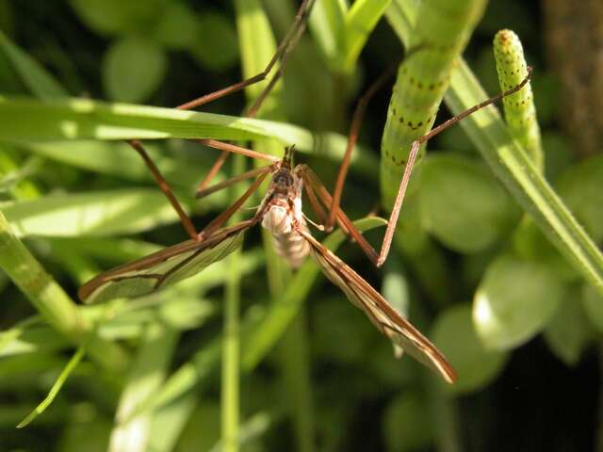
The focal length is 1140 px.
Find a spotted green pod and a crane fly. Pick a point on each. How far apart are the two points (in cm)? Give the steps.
Spotted green pod: at (520, 98), depth ≈ 12.7 cm
Crane fly: at (285, 243), depth ≈ 14.0 cm
Gap in the image plane ≈ 3.1 cm
Depth gap = 14.0 - 12.7 = 1.3 cm
Straight-line distance = √(gap in the image plane² + depth gap²) = √(3.1² + 1.3²) = 3.4 cm
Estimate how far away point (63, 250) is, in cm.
15.4
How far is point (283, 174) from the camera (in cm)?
13.5
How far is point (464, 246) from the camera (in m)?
0.150
